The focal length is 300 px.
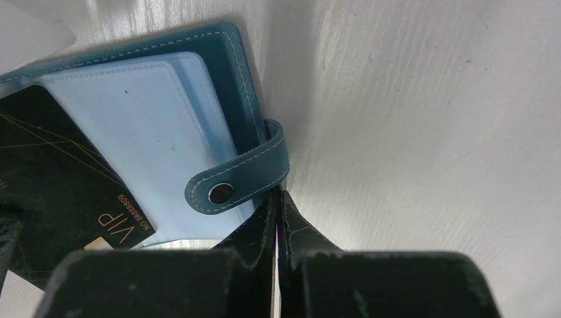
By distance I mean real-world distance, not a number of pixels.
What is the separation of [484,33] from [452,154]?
0.056 metres

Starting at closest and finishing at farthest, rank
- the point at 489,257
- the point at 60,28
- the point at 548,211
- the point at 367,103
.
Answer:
the point at 60,28 < the point at 367,103 < the point at 548,211 < the point at 489,257

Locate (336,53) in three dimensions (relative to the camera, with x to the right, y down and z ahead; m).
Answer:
(0.021, -0.040, 0.113)

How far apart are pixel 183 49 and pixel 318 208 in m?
0.102

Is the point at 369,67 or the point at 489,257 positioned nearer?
the point at 369,67

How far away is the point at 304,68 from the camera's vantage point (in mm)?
116

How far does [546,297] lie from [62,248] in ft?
1.100

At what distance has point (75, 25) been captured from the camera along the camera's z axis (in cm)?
10.1

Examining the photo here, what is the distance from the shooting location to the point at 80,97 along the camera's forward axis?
0.107m

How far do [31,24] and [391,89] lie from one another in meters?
0.131

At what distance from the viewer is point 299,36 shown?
109 millimetres

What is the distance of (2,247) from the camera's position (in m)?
0.111

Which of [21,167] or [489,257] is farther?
[489,257]

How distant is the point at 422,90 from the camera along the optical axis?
0.125 metres

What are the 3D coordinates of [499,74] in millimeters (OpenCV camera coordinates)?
(90, -35, 123)

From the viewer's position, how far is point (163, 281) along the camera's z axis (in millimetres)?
32

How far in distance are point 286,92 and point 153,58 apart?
1.96 inches

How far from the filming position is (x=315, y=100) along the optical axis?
124mm

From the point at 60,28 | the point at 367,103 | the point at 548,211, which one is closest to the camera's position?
the point at 60,28

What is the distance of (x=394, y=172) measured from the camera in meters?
0.151

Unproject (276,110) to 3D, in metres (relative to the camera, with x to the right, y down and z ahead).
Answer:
(-0.002, -0.020, 0.126)

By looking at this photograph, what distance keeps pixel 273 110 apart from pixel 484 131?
0.324 feet

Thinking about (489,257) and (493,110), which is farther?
(489,257)
